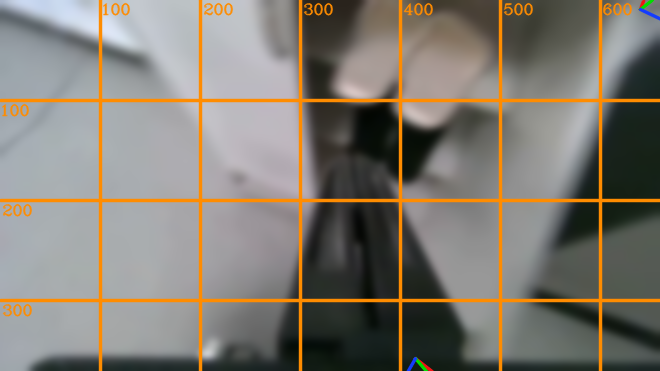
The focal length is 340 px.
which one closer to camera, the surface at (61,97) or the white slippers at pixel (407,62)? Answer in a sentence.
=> It's the white slippers at pixel (407,62).
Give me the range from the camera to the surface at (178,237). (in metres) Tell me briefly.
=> Depth: 1.064 meters.
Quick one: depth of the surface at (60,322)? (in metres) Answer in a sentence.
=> That's 1.001 meters.
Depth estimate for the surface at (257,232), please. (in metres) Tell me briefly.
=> 1.053 meters from the camera.
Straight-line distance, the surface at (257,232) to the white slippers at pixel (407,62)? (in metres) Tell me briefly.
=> Looks like 0.742 meters.
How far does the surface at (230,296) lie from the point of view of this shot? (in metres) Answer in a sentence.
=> I'd say 1.001 meters.
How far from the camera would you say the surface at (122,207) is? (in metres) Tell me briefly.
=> Around 1.114 meters.
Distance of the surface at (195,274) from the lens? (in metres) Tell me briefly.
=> 1.026 meters from the camera.
